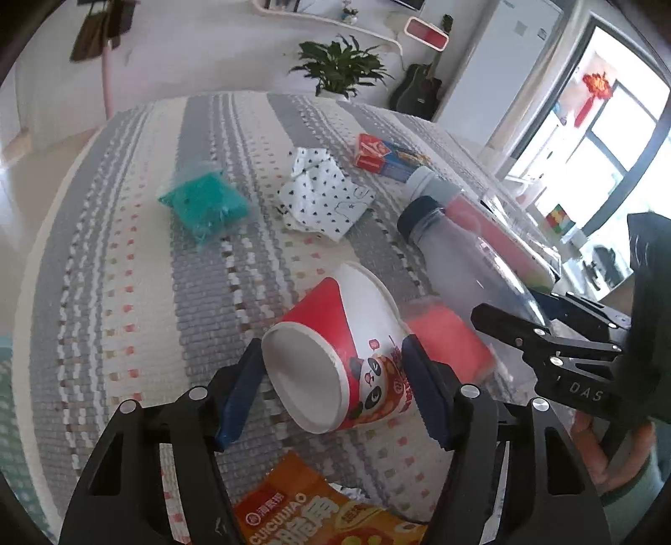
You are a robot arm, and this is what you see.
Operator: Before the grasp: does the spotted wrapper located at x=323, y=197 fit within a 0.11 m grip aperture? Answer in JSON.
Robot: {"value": true}
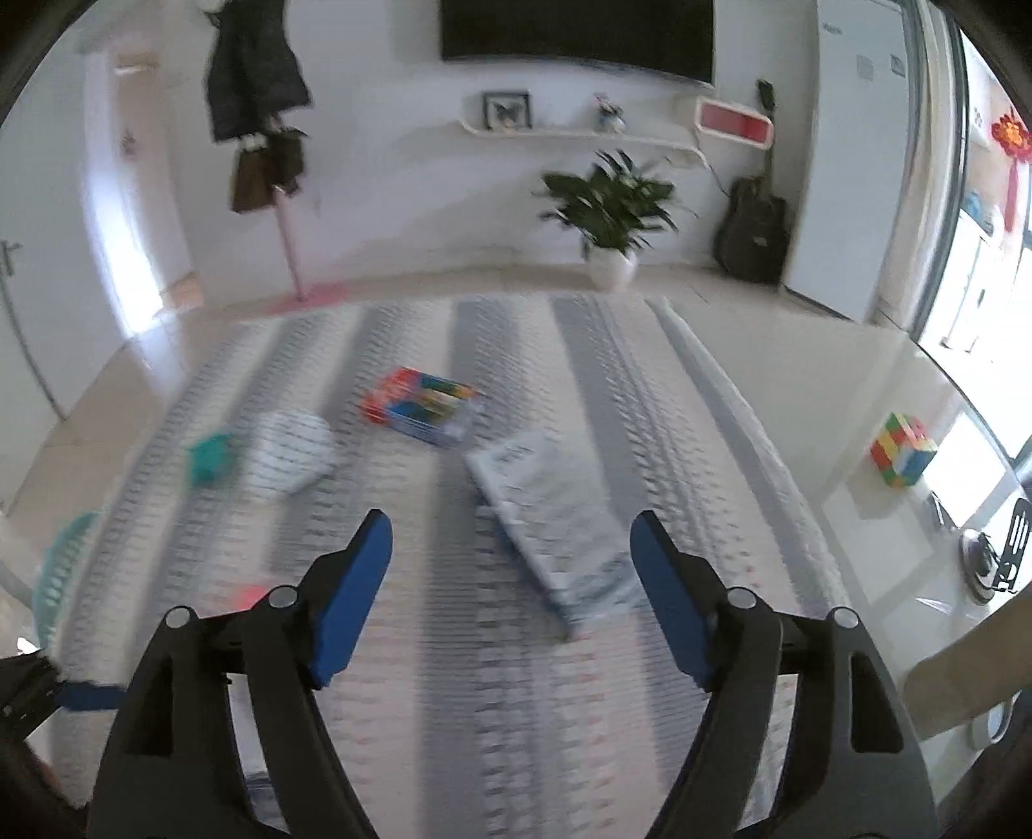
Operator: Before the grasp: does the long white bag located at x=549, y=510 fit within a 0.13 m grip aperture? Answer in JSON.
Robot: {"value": true}
